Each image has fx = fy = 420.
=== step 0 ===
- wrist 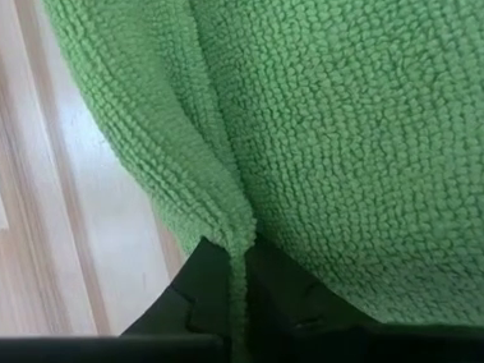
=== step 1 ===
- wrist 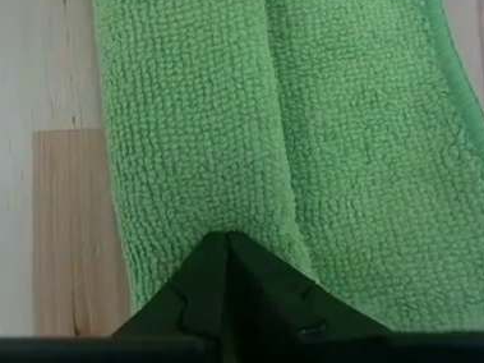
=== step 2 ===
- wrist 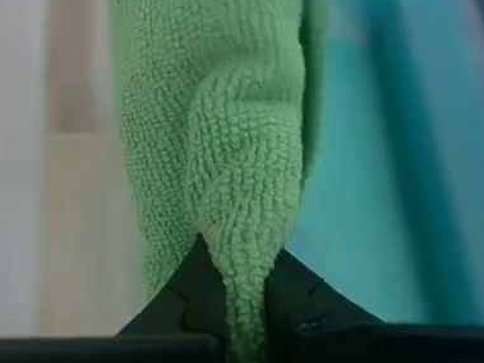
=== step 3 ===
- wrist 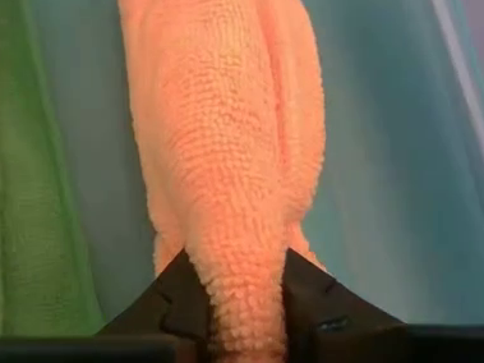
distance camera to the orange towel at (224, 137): 0.088 m
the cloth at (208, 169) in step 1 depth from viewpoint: 0.100 m
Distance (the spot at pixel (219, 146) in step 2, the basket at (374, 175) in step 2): 0.199 m
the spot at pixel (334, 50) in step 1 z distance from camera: 0.109 m
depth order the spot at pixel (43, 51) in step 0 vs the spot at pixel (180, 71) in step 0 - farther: The spot at pixel (43, 51) in step 0
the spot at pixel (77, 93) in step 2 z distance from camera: 0.227 m
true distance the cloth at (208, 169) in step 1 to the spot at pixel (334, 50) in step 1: 0.044 m
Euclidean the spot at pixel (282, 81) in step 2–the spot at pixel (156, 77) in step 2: 0.035 m
